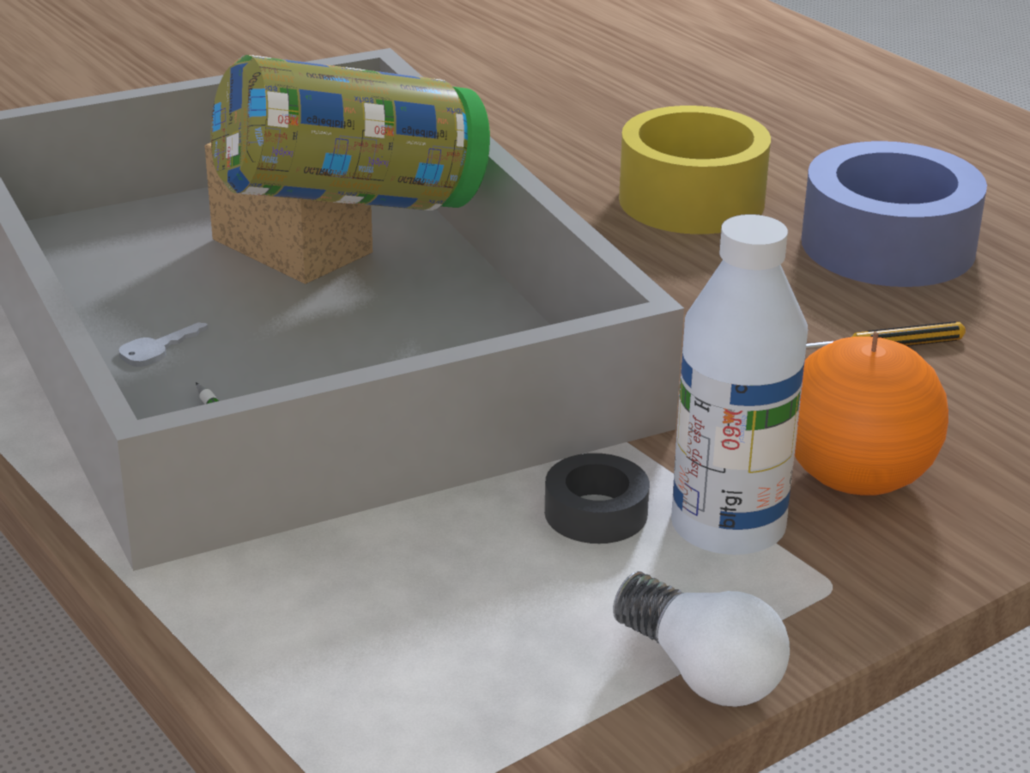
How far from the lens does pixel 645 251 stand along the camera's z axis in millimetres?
1178

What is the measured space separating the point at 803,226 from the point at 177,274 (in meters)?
0.396

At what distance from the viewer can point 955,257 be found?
3.749 ft

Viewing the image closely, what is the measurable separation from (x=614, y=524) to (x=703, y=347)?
0.107 metres

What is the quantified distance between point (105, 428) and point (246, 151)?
0.216m

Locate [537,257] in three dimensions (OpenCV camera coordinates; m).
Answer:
(0.013, -0.076, 1.085)

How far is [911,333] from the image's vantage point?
107.3 centimetres

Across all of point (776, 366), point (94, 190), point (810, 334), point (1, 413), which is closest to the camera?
point (776, 366)

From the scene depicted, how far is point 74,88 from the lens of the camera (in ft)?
4.570

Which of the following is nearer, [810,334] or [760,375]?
[760,375]

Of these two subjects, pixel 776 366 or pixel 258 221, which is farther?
pixel 258 221

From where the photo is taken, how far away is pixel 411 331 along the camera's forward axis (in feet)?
3.545

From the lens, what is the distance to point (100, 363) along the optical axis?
0.907 m

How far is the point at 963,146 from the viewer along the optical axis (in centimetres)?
132.2

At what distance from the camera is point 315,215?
1.112 m

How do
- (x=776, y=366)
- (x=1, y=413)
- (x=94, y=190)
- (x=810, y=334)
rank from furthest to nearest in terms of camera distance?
(x=94, y=190), (x=810, y=334), (x=1, y=413), (x=776, y=366)

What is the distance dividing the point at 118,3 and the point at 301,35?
0.175 meters

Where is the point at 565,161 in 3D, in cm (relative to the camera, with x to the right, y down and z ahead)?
(3.5, -15.7, 129.1)

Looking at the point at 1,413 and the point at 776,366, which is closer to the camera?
the point at 776,366

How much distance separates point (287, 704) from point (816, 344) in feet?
1.345

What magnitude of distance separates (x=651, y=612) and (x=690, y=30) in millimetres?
801

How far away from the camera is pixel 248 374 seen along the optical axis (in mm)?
1038

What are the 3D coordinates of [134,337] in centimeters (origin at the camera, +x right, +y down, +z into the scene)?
(-22.0, -2.8, 107.1)
